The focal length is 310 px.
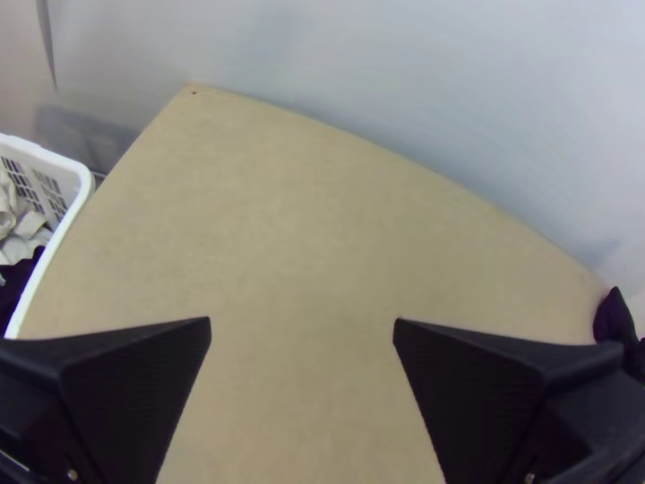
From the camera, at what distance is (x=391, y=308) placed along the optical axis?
35.1 cm

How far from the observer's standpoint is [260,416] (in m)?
0.255

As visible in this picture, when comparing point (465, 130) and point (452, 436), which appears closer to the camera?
point (452, 436)

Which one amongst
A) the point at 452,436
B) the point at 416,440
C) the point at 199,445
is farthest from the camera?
the point at 416,440

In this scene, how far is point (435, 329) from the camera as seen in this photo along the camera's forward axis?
3.33 inches

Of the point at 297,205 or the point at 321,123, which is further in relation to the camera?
the point at 321,123

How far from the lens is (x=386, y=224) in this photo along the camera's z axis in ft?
1.339

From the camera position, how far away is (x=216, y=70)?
16.44 inches

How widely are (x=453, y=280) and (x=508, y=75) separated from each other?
1.018 feet

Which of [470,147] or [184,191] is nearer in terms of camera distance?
[184,191]

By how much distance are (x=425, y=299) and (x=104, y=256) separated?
38.3cm

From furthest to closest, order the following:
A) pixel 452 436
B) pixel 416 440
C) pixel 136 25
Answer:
pixel 136 25, pixel 416 440, pixel 452 436

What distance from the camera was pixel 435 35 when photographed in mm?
323

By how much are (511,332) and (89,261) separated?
0.569m

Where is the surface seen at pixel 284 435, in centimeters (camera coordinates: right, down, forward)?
(-3.4, 18.4, 25.3)

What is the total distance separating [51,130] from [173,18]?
57.3 centimetres

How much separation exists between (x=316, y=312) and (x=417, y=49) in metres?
0.363

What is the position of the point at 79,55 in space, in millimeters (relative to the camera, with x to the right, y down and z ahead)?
(-462, -372, 375)

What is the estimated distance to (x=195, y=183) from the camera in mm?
352

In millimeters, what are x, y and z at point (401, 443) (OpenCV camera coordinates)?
(90, 217, 277)

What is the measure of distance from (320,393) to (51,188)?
1.641 ft

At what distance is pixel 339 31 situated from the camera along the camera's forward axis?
34.7cm

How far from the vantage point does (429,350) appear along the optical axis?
85mm
